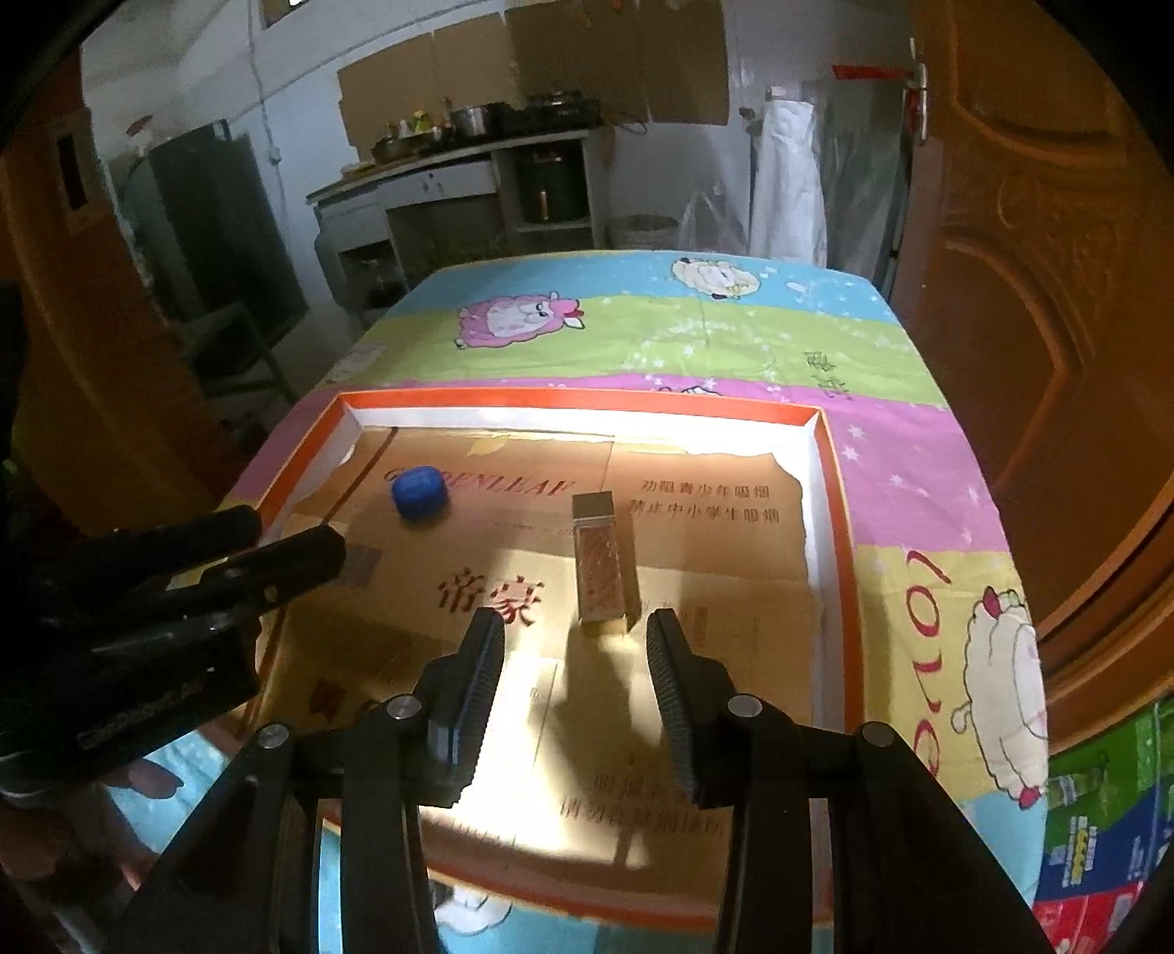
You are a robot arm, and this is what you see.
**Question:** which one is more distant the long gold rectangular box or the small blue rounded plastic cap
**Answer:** The small blue rounded plastic cap

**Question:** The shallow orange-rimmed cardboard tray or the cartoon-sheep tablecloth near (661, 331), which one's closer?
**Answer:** The shallow orange-rimmed cardboard tray

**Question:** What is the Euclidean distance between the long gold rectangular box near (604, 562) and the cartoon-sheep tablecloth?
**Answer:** 225 mm

